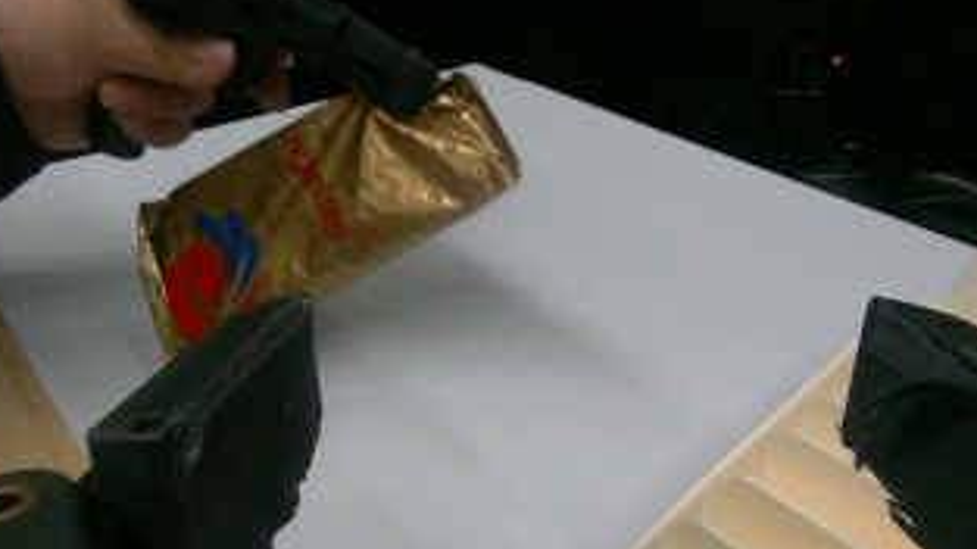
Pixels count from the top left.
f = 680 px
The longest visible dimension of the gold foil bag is 0.18 m.
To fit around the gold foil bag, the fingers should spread 0.08 m.
